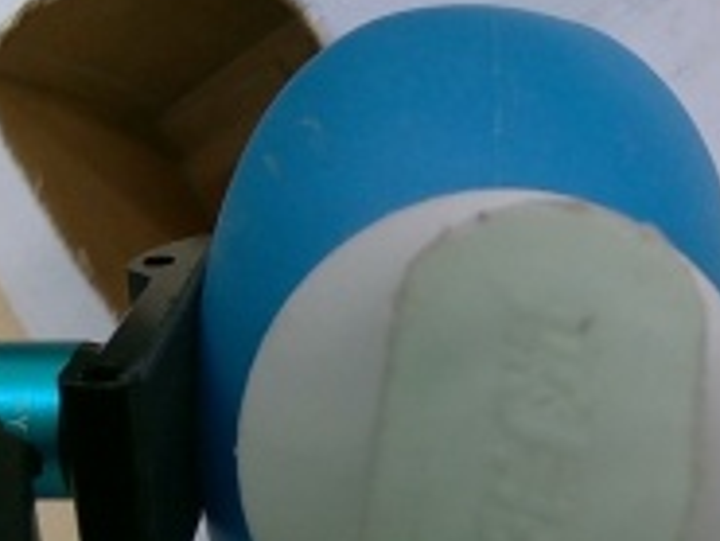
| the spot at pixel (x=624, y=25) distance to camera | 39 cm |
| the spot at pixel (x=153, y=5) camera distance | 31 cm |
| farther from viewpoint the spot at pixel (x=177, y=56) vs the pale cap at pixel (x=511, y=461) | the spot at pixel (x=177, y=56) |
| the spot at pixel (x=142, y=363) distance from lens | 8 cm |
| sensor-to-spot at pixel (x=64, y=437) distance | 8 cm |
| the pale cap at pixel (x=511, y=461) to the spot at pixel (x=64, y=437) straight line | 4 cm |
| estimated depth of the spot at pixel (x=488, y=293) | 6 cm |
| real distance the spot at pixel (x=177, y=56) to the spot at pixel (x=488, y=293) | 34 cm |
